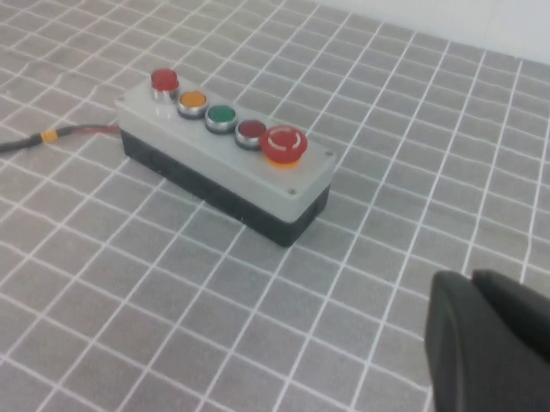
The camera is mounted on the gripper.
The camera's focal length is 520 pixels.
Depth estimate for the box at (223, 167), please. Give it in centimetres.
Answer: 44.4 centimetres
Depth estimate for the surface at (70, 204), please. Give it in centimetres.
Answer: 48.5 centimetres
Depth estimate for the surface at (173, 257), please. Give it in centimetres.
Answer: 44.9 centimetres
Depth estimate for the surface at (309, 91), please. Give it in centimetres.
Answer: 62.9 centimetres
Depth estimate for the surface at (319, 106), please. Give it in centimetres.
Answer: 60.8 centimetres
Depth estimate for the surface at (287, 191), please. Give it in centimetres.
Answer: 41.9 centimetres
